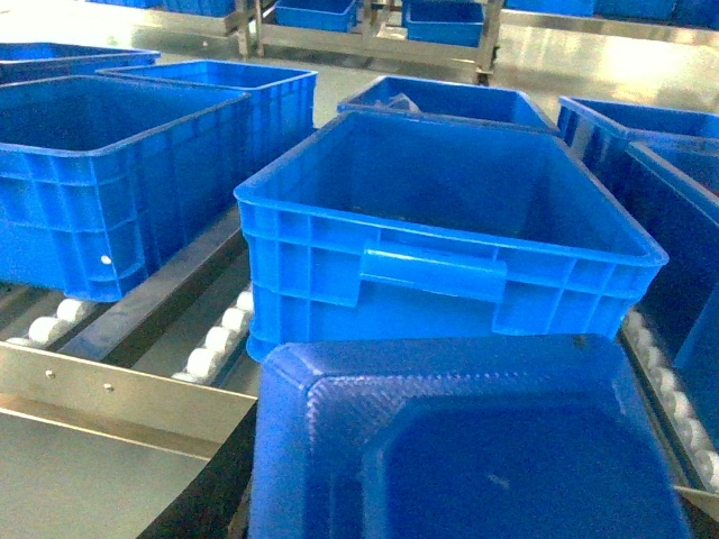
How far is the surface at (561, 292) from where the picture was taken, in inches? Estimated at 12.9 inches.
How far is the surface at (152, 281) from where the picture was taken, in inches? Estimated at 19.4 inches.
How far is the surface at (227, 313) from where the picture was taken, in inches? Estimated at 19.4 inches.
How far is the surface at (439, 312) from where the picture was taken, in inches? Estimated at 14.1 inches.
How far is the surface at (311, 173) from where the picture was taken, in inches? Estimated at 20.1 inches.
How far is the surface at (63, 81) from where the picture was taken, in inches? Estimated at 29.5 inches.
